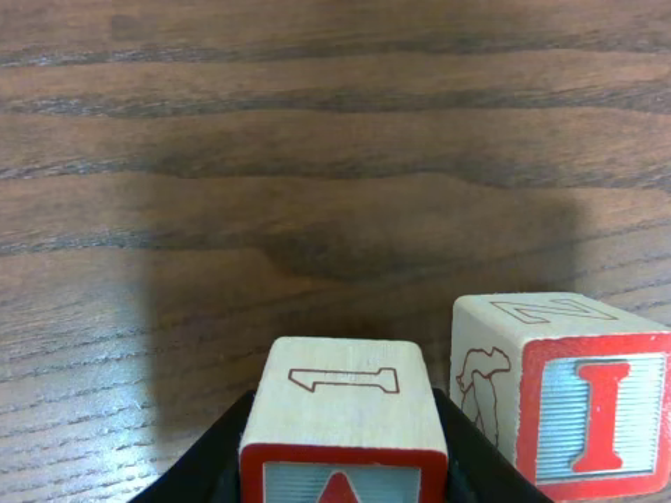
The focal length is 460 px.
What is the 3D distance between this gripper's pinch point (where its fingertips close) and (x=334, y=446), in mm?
32

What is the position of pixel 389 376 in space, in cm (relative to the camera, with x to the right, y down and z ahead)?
(0.9, 2.2, 7.8)

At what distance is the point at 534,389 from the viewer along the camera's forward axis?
0.07 m

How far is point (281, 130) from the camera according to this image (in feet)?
0.30

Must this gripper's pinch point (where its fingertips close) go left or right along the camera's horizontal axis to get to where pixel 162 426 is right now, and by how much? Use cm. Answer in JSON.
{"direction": "left", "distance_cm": 3.7}

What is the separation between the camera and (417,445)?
64mm

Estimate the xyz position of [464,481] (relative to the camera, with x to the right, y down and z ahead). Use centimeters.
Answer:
(1.7, 3.1, 6.0)

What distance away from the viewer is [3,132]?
8.7cm

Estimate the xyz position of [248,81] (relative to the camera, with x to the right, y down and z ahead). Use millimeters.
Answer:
(-18, -34, 91)

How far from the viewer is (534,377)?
0.07 meters

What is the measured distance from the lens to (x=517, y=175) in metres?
0.10

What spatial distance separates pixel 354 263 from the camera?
9.8cm

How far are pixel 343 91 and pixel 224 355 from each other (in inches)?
2.41

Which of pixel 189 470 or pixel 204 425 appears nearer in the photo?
pixel 189 470

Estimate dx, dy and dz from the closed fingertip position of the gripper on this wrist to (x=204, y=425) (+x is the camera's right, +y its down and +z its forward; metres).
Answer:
(-0.028, 0.004, 0.004)

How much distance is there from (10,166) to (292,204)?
0.181ft

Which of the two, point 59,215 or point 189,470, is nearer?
point 189,470

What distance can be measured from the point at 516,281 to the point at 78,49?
103 mm

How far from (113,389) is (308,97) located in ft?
0.24

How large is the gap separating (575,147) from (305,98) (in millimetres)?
61

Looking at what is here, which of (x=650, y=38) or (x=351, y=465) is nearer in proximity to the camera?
(x=351, y=465)

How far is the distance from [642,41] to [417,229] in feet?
0.21

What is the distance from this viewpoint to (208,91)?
9.0cm

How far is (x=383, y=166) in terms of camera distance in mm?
96
